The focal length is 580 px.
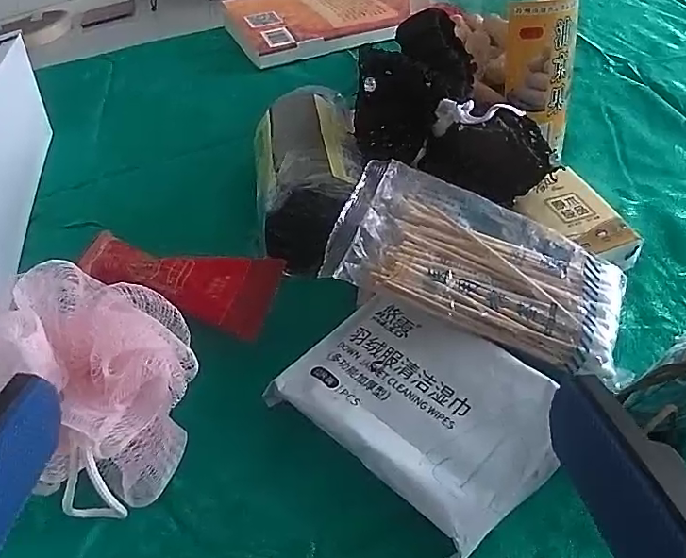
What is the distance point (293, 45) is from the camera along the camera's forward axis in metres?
0.497

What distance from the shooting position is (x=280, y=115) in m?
0.324

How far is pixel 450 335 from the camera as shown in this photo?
23.5 cm

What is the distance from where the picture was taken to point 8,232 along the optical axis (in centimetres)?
30.9

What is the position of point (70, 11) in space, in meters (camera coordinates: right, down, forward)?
(-1.301, -1.256, 2.345)

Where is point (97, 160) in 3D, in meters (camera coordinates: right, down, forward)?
(-0.185, -0.086, 0.405)

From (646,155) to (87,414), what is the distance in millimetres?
379

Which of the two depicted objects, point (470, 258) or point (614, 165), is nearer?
point (470, 258)

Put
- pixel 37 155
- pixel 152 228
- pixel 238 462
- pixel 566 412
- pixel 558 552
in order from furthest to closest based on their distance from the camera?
pixel 37 155, pixel 152 228, pixel 238 462, pixel 558 552, pixel 566 412

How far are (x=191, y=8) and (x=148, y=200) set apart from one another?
2257 mm

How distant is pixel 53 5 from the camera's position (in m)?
2.309

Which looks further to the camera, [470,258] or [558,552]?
[470,258]

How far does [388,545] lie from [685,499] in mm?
144

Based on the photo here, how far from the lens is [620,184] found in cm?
34.5

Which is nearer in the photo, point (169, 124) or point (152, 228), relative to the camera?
point (152, 228)

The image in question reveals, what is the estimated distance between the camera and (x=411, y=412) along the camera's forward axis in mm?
216

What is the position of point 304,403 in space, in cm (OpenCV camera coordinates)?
(-1.5, 4.9, 22.4)

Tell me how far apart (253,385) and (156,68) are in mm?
401

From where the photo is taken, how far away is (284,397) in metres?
0.231

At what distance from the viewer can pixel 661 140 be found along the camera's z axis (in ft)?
1.245

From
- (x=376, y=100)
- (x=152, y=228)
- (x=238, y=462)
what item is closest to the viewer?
(x=238, y=462)

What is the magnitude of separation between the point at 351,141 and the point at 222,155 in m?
0.131

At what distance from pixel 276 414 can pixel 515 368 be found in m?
0.099
